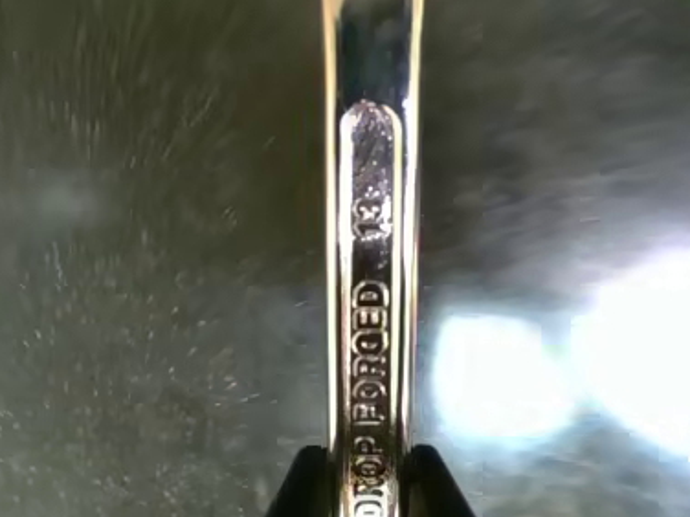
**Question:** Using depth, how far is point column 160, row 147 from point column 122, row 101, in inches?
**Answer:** 0.8 inches

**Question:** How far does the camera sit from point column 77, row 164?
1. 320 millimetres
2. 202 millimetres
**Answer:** 2

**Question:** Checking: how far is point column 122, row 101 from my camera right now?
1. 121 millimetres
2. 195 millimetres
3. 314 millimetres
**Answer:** 2

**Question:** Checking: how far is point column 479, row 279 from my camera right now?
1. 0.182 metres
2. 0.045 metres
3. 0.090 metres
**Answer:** 1

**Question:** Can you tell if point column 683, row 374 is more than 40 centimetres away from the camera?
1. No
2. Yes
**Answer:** 1

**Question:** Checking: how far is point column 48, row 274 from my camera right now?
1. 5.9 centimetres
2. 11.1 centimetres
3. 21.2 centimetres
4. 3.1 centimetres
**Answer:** 3

